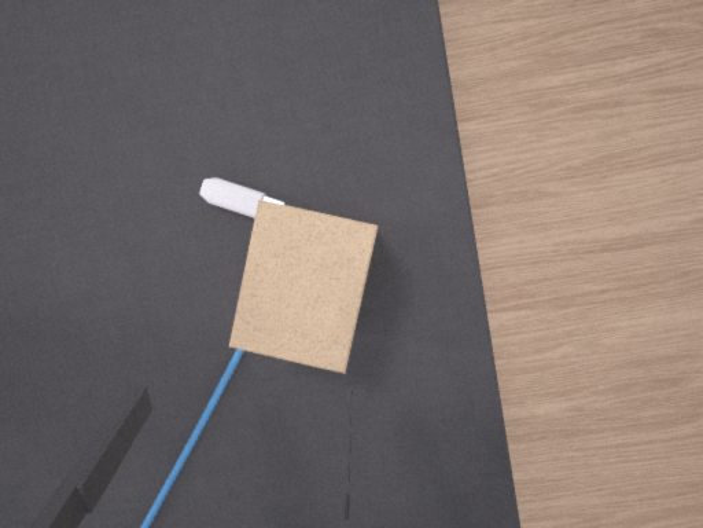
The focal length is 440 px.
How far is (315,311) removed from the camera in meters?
0.17

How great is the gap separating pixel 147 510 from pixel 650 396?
0.94 m

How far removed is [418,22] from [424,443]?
9.37 inches

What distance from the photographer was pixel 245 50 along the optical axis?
247mm

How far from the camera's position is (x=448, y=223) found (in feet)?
0.81

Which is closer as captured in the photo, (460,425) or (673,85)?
(460,425)

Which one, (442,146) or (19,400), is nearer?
(442,146)

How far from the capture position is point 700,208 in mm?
845

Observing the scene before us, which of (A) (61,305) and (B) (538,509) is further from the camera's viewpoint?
(B) (538,509)

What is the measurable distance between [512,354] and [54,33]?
858mm

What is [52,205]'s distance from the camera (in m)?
0.26

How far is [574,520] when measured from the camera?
895 millimetres

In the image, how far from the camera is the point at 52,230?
25.9cm

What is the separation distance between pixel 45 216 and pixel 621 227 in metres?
0.92

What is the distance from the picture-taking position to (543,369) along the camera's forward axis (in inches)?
34.61

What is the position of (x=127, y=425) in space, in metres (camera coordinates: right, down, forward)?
(-0.068, 0.049, 0.133)

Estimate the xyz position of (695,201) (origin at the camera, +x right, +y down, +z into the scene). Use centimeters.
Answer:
(66.2, -12.0, 84.5)

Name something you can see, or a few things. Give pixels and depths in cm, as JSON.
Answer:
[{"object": "USB stick", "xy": [232, 195], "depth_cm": 24.2}, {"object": "box", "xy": [302, 286], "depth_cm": 17.4}]
